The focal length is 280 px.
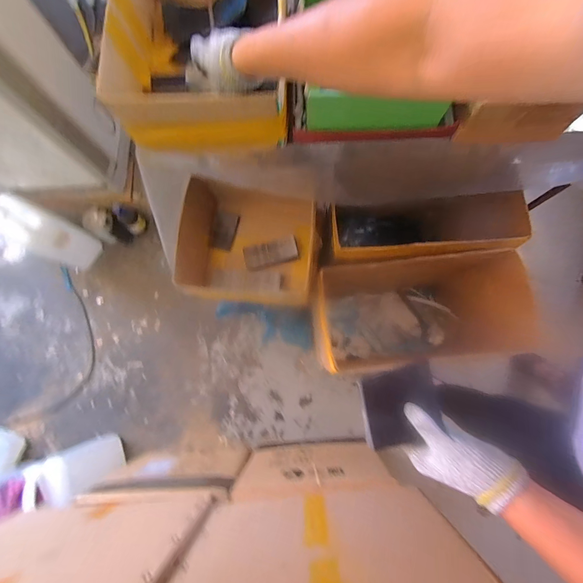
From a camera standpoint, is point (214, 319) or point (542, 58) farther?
point (214, 319)

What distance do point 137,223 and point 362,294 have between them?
1.068 metres

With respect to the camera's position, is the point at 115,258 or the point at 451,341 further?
the point at 115,258

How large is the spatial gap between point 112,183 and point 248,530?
130.4cm

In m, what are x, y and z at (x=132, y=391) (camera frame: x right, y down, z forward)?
(-0.696, 0.437, 1.237)

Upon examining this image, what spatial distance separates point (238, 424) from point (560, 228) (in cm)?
167.3

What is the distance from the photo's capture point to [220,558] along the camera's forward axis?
515 mm

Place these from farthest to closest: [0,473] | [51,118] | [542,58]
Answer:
[0,473]
[51,118]
[542,58]

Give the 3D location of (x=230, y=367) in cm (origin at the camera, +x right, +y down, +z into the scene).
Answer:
(-25.7, 32.3, 119.8)

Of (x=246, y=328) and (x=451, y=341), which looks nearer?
(x=451, y=341)

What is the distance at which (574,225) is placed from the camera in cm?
126.9

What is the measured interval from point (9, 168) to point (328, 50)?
1.518m

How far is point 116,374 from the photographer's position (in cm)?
125.7

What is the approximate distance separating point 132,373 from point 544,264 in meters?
1.955

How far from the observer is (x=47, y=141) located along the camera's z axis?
95.2cm

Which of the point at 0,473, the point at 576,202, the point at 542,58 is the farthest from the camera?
the point at 576,202

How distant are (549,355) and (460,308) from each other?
0.277 metres

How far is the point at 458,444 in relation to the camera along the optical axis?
12.56 inches

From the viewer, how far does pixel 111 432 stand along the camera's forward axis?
1.169 metres

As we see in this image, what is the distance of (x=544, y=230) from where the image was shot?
1320mm

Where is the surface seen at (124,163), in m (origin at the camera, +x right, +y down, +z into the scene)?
(-0.714, -0.548, 1.207)

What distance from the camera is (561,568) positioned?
261 mm

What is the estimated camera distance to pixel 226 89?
0.405m
